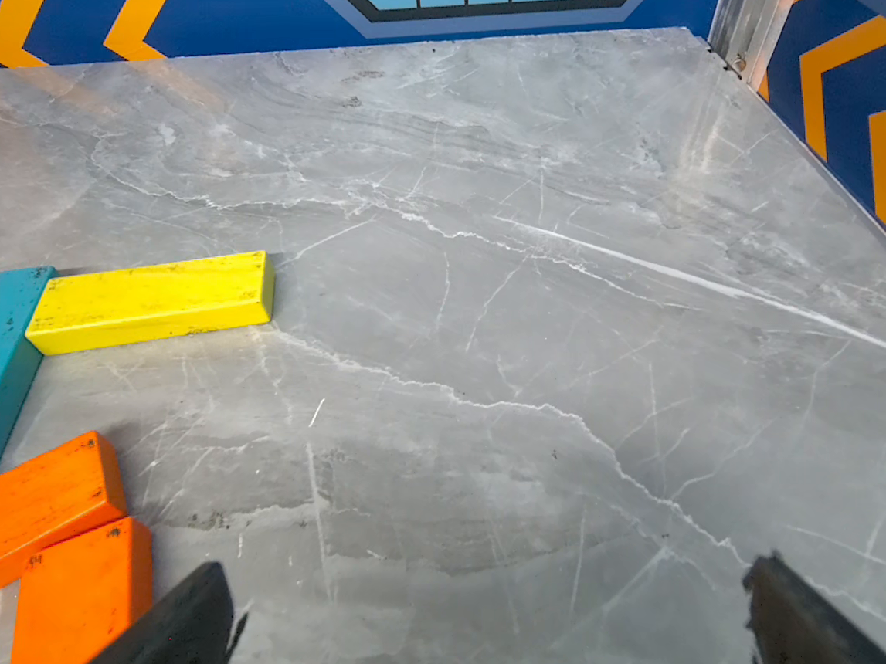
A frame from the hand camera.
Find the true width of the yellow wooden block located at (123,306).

approximately 3.1 cm

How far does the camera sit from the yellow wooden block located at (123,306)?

approximately 21.4 cm

